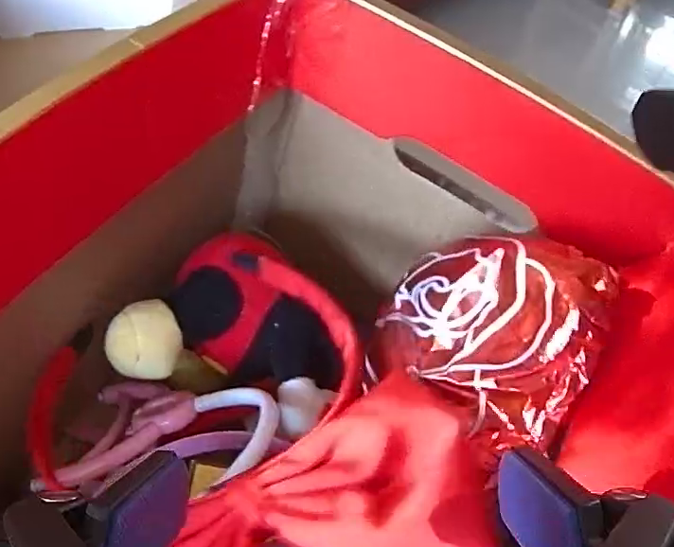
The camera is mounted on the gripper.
Depth estimate for the point at 536,357, please. Use m.

0.272 m

The point at 568,230 vs the point at 460,412, which is nearer the lens?

the point at 460,412

does the camera sit more than 0.5 m from the point at 77,120

no

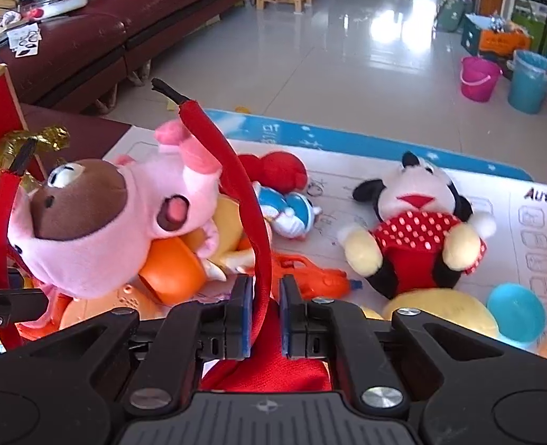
Depth estimate for the point at 26,179, please. Use m.

0.375 m

The point at 299,227 vs the point at 472,147, which is nearer the lens?

the point at 299,227

does the camera sit more than 0.97 m from the point at 172,55

yes

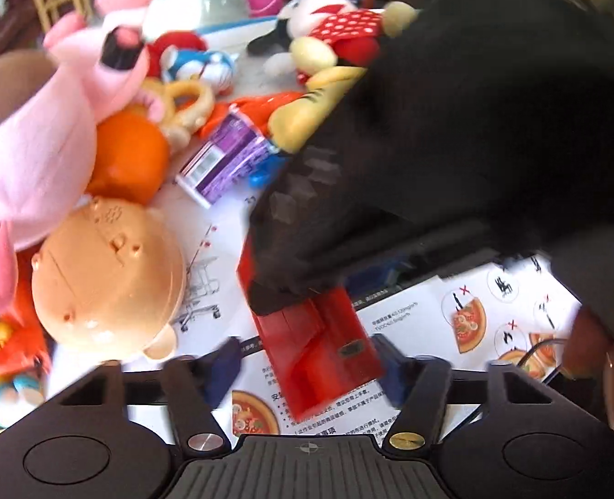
Depth estimate for the point at 132,122, please. Use m.

0.197 m

The point at 228,171 vs the point at 521,397, which is nearer the lens?

the point at 521,397

does the camera sit more than 0.1 m from the point at 111,385

no

